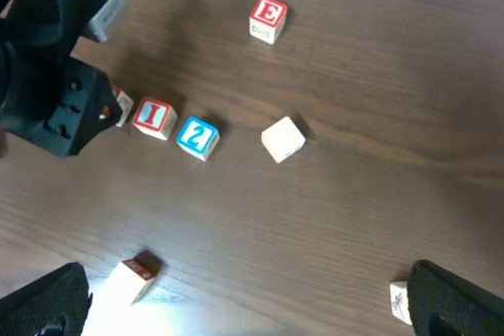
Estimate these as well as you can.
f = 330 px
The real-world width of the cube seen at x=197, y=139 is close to 0.035m.
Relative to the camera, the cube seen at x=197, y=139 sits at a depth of 0.313m.
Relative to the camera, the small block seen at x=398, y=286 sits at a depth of 0.292m.
